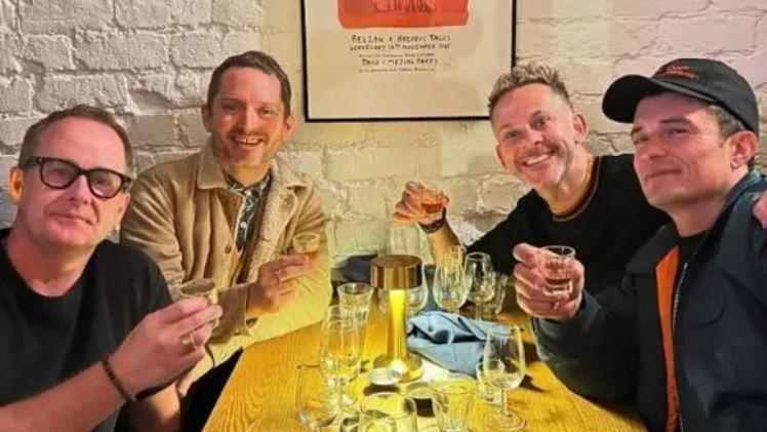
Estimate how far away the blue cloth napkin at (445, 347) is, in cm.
168.2
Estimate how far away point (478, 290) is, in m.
1.826
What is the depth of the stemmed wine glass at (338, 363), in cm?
140.2
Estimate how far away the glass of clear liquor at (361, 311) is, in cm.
166.7
